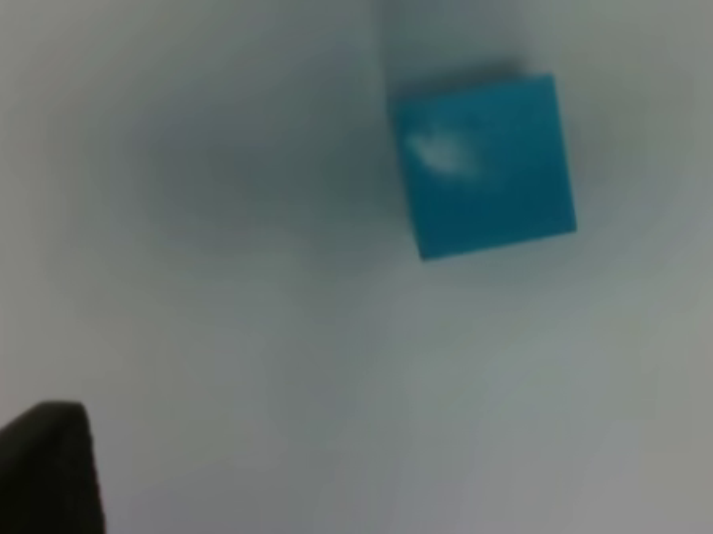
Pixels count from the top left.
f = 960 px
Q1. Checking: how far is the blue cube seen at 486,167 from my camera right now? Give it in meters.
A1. 0.238

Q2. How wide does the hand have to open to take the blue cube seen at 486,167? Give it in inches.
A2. 1.6

